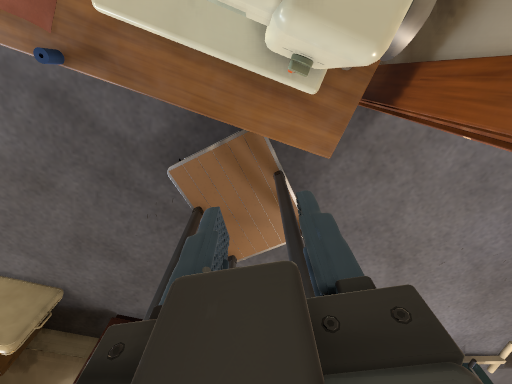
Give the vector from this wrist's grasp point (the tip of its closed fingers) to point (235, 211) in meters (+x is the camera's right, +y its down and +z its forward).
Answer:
(-0.124, 0.098, 1.193)

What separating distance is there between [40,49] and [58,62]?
33 mm

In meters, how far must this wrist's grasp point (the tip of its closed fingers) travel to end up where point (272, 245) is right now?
1.353

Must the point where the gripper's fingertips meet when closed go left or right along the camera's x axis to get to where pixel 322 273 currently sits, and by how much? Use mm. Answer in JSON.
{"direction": "right", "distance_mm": 22}

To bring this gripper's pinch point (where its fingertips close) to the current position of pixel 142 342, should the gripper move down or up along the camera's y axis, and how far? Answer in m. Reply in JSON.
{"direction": "down", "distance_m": 0.027}

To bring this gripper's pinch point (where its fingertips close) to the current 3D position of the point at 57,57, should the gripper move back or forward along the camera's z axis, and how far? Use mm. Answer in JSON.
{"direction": "forward", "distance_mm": 293}

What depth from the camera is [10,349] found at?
143.6cm

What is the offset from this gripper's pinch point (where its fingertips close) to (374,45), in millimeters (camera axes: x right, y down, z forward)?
(106, -152, 56)

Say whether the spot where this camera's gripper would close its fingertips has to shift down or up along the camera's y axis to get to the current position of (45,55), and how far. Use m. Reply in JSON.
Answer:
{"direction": "up", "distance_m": 0.271}

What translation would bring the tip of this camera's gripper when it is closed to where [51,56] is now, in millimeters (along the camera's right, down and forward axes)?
(-391, -274, 279)

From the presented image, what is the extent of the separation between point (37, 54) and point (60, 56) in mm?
36

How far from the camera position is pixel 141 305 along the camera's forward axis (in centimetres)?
193.6

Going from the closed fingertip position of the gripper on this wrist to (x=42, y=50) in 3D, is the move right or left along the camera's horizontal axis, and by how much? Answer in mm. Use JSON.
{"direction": "left", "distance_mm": 398}

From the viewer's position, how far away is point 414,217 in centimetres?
154.3

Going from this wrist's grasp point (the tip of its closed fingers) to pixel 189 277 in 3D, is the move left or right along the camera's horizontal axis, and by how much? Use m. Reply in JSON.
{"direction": "left", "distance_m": 0.019}

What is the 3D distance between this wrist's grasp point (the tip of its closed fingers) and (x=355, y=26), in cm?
19.2

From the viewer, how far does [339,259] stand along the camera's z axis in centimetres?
9.1

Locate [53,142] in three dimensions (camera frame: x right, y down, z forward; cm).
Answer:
(-114.5, -28.0, 130.2)

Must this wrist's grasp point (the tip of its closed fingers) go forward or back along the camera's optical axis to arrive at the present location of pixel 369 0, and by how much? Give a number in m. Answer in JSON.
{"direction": "forward", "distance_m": 0.040}

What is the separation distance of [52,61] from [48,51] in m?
0.017
